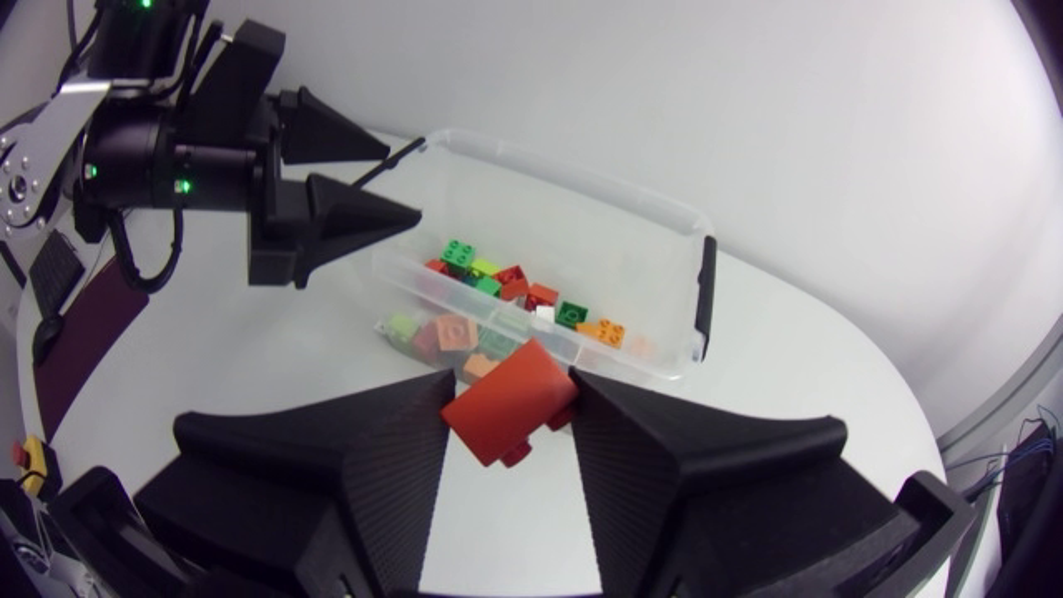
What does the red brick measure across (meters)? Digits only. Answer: 0.020
